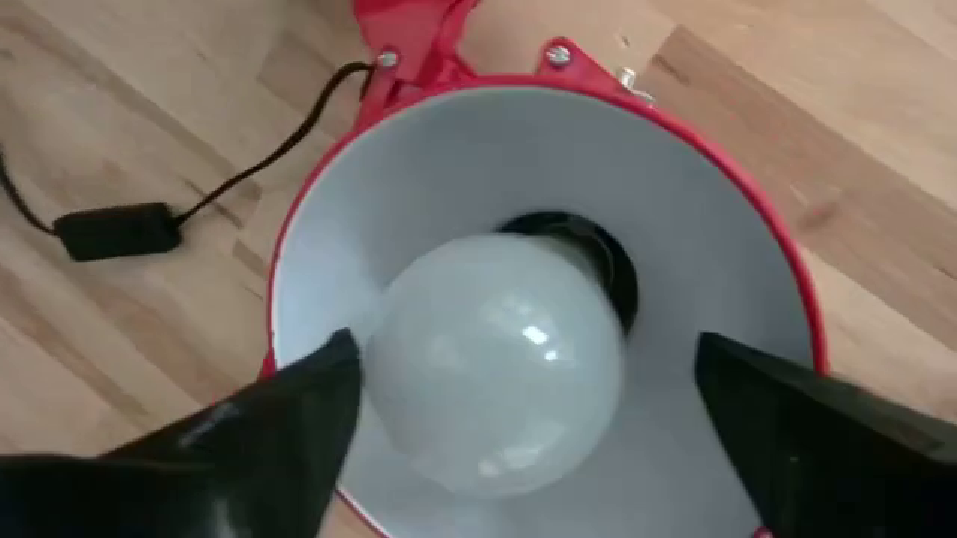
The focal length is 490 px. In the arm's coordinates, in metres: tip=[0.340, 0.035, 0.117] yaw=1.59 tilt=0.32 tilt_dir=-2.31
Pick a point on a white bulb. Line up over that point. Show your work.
White bulb: pixel (497, 348)
Going straight down, the gripper lands at: (531, 354)
Error right in the picture: about -0.006 m
Error up in the picture: about 0.003 m
Picture right, in the arm's axes = (cos(yaw), sin(yaw)) = (cos(1.59), sin(1.59)) = (-0.019, 1.000)
Picture up, in the arm's axes = (-sin(yaw), cos(yaw)) = (-1.000, -0.019)
Move = error right * picture right + error up * picture up = -0.006 * (-0.019, 1.000) + 0.003 * (-1.000, -0.019) = (-0.003, -0.006) m
New position = tip + move = (0.340, 0.035) + (-0.003, -0.006) = (0.337, 0.029) m
Distance to move = sqrt((-0.003)^2 + (-0.006)^2) = 0.007 m
Lined up before the move (within 0.02 m)? 0.007 < 0.02, so yes
